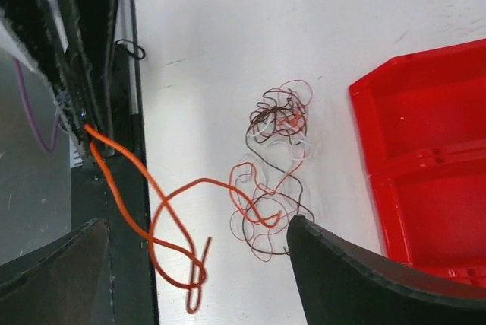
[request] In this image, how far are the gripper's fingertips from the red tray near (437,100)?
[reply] about 423 millimeters
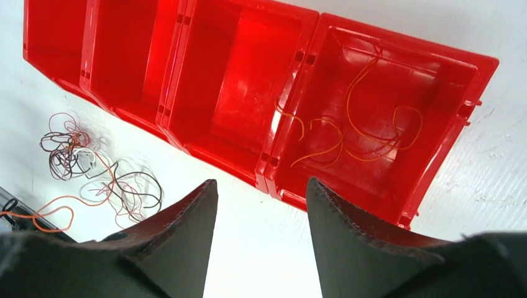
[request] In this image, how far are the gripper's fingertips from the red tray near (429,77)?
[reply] about 197 millimeters
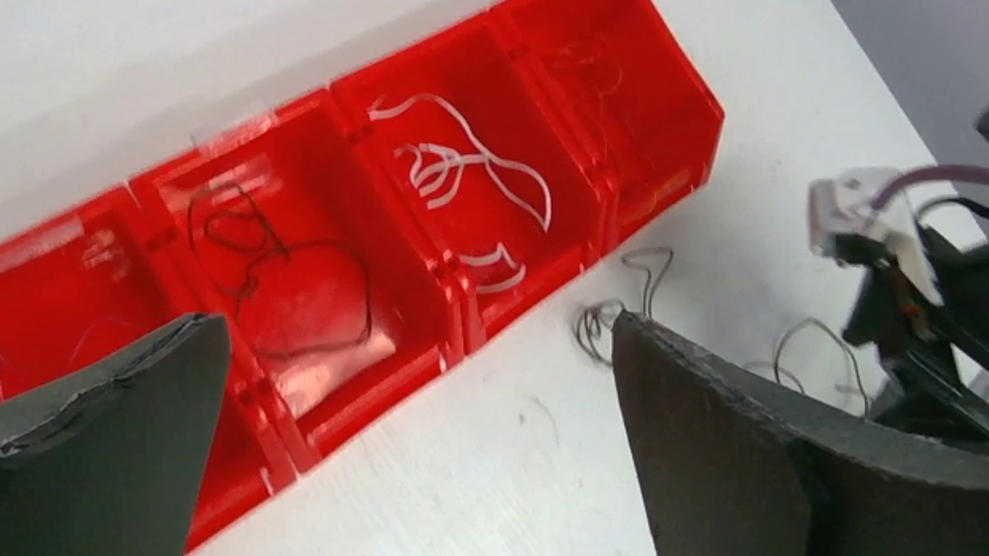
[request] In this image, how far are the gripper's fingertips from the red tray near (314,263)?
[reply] about 301 millimeters
